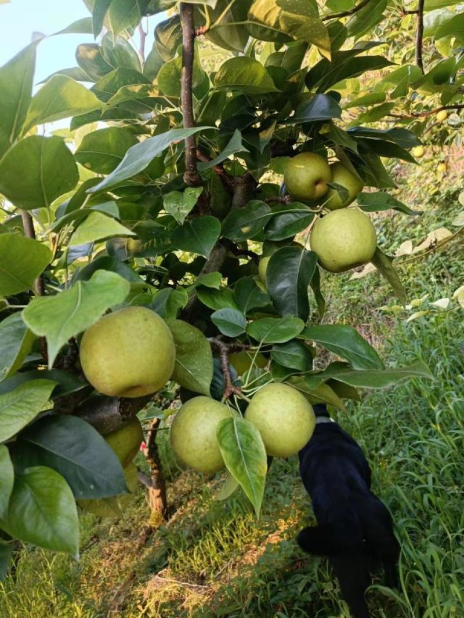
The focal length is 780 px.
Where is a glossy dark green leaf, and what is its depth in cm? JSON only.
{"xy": [144, 155], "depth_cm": 69.2}
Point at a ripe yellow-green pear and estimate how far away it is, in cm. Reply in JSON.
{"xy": [128, 353], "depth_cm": 65.2}
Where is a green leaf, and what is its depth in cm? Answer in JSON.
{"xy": [376, 375], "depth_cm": 76.7}
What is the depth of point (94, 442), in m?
0.66
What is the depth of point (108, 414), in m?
0.72
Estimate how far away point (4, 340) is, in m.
0.65
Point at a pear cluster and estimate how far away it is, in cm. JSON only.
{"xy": [261, 411], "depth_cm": 76.1}
